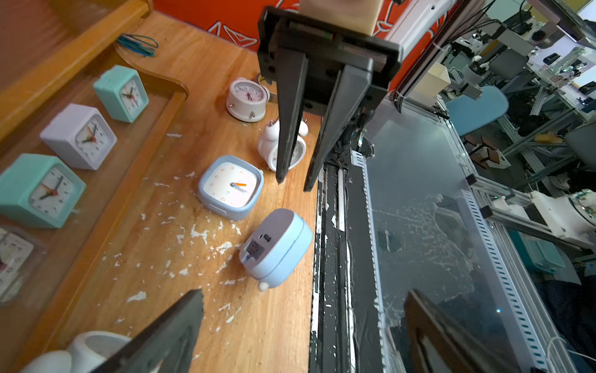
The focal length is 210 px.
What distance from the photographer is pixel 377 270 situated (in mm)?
386

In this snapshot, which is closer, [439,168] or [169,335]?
[169,335]

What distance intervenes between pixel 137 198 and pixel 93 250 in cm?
8.3

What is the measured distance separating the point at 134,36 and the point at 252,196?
0.473 meters

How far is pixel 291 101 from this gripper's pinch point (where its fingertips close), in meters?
0.117

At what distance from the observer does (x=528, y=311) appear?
460 mm

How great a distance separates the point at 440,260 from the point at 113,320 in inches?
21.88

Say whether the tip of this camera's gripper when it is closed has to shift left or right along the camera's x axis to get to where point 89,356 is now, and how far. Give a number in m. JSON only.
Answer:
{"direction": "left", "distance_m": 0.158}

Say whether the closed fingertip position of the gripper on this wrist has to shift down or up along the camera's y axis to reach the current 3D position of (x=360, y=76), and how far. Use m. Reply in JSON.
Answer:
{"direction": "up", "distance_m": 0.120}

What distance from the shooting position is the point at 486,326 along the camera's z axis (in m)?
0.405

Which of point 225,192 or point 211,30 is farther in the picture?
point 211,30

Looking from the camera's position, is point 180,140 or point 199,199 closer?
point 199,199

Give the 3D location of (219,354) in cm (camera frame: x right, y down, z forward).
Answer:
(-9.9, 19.7, 25.3)

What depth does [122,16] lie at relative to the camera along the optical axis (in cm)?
27.1

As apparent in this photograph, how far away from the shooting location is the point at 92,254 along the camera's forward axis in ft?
0.798

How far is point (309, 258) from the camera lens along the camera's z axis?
35.3cm

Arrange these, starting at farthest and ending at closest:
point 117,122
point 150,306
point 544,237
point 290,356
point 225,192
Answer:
point 544,237 → point 117,122 → point 225,192 → point 290,356 → point 150,306

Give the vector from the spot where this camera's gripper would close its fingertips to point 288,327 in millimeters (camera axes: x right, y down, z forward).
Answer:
(-18, 142, 197)

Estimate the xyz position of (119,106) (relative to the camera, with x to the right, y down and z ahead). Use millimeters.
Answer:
(-282, -107, 323)

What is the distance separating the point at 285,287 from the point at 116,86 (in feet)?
1.230

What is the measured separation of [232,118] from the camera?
18.13 inches

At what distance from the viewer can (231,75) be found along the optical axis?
537mm

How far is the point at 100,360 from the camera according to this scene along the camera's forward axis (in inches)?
6.22

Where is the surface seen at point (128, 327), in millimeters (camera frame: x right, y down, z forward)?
(-197, 157, 238)

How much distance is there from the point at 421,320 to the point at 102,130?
1.334ft

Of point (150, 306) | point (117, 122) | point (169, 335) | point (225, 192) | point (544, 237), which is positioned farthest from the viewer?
point (544, 237)

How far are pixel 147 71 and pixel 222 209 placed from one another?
0.300 metres
